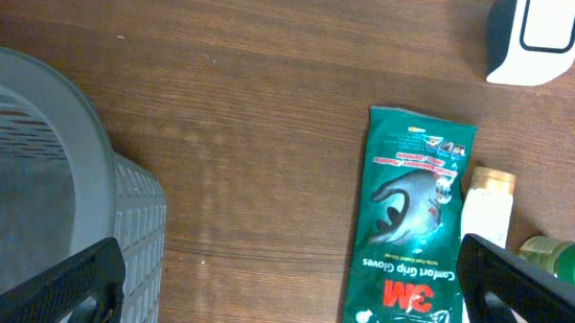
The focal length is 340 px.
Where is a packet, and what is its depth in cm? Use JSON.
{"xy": [404, 290], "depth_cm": 40.4}
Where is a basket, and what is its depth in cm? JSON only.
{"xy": [53, 193], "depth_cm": 39.6}
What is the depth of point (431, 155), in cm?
43.3
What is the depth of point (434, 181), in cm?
42.9
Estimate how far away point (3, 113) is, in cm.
20.3
